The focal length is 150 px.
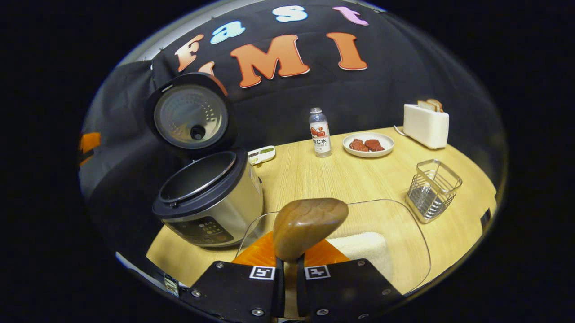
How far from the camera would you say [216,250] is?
228 mm

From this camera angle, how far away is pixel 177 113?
0.767ft

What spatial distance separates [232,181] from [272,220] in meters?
0.148

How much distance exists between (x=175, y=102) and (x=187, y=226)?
10.84 inches

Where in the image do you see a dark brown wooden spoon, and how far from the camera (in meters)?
[310, 226], 0.068 meters

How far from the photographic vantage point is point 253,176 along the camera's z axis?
0.263m

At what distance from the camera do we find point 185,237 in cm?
17.5

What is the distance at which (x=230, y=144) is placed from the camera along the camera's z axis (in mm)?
334

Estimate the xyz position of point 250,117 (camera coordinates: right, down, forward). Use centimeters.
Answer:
(-19.8, -28.3, 70.5)

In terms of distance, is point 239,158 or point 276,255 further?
point 239,158

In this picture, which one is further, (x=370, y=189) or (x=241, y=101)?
(x=241, y=101)

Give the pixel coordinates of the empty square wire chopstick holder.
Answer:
[432,188]

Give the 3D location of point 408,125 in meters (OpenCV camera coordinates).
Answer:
(0.508, -0.189, 0.433)

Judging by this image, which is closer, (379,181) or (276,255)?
(276,255)

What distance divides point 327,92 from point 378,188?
545mm

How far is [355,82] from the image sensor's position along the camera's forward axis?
1.767ft

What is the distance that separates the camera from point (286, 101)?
0.641m

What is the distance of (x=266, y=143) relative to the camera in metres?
0.785

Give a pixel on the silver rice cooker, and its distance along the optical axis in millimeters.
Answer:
(211,206), 163 millimeters

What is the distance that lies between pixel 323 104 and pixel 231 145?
19.92 inches
